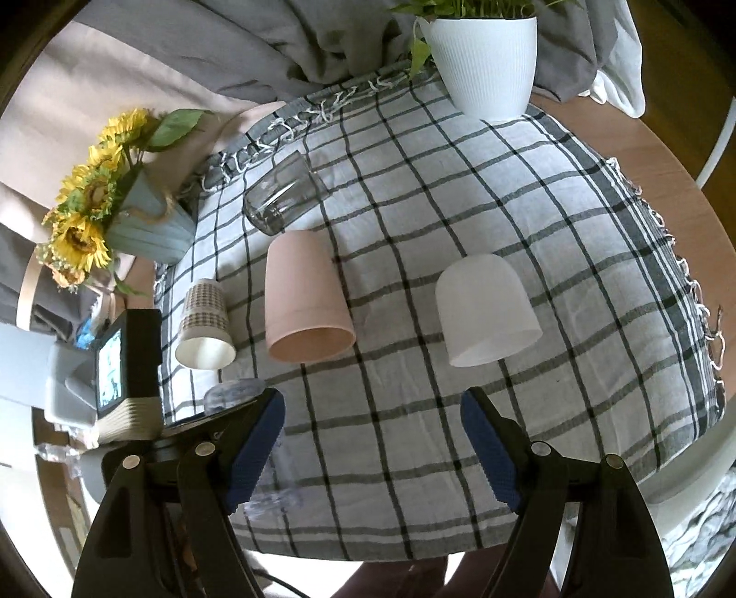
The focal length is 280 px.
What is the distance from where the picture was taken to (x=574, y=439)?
16.4cm

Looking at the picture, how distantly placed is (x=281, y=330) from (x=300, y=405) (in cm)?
9.1

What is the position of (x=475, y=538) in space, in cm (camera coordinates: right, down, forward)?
(8.4, 18.1, 16.6)

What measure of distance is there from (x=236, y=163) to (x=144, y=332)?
1.356 ft

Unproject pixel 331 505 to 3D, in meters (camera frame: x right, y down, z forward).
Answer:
(-0.036, 0.171, 0.213)

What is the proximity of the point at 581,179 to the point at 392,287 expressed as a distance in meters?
0.243

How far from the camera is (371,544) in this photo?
0.624 feet

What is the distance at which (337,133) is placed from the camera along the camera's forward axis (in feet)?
1.180

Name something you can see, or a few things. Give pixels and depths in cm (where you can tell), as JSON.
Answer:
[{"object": "frosted white cup", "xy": [485, 313], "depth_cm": 16.4}, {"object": "clear glass", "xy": [281, 193]}, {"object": "sunflower vase", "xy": [138, 226], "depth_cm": 29.8}, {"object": "wooden table", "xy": [644, 152]}, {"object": "white plant pot", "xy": [488, 60]}]

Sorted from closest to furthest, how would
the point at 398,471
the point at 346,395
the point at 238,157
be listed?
1. the point at 398,471
2. the point at 346,395
3. the point at 238,157

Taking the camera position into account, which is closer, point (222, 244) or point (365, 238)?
point (365, 238)

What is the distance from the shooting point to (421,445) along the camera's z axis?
20.7 centimetres

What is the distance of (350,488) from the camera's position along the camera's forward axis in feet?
0.700

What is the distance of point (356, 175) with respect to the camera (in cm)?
31.7

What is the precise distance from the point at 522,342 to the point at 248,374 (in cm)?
26.6

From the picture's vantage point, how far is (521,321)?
0.507 feet

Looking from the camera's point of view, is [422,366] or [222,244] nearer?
[422,366]

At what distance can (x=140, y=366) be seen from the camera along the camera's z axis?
0.374 ft
